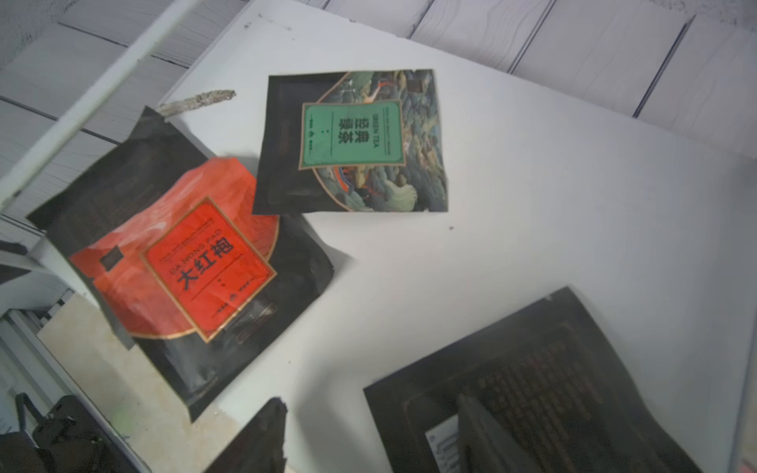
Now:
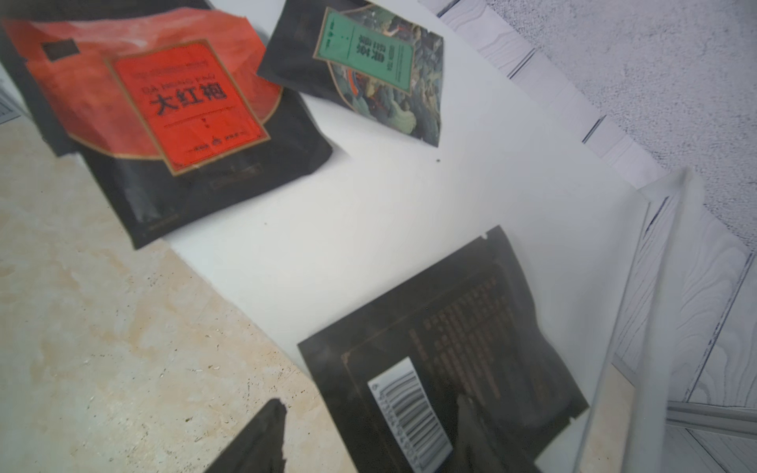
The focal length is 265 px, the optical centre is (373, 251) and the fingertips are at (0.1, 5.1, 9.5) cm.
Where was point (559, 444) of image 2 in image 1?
out of view
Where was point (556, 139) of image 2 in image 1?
[602, 135]
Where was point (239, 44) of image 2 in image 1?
[234, 186]
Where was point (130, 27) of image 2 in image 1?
[152, 214]
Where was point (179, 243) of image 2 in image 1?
[224, 404]
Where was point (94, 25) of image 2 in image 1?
[128, 224]
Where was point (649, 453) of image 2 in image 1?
out of view
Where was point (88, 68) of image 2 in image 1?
[131, 267]
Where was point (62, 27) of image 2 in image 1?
[109, 238]
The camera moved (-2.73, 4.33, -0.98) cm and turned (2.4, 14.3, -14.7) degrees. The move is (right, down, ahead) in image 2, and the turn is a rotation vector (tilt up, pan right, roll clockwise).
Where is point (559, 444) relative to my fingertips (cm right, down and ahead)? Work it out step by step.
In image 1: out of view, so can't triangulate
Depth ≈ 10.2 cm
Right of the camera ≈ 7.2 cm
Down from the camera ≈ 6.9 cm
From the fingertips = (right, down, depth) - fingertips = (7.2, 6.9, 10.2) - (0.1, 5.1, 9.5) = (7.1, 1.8, 0.7) cm
If I closed now, would that point be between the fingertips? no
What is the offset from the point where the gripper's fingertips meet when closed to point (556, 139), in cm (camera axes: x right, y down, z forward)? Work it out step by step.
In image 1: (602, 135)
Lens distortion: small
Corrected for the turn = (602, 135) rotated by (-2.4, -14.3, 14.7) degrees = (520, 209)
Shift in y = 209 - 139 = 70 px
Pixels from centre = 209 - 251 = -42 px
Depth = (focal length × move down - pixels from centre × move ahead) / shift = (265 × 4.33 - (-42) × (-0.98)) / 70 = (1147.45 - 41.16) / 70 = 1106.29 / 70 = 15.8 cm
Right of the camera ≈ 10.9 cm
Down from the camera ≈ -6.3 cm
From the fingertips = (right, down, depth) - fingertips = (10.9, -6.3, 15.8) - (0.1, 5.1, 9.5) = (10.8, -11.4, 6.3) cm
If I closed now, would that point be between the fingertips? no
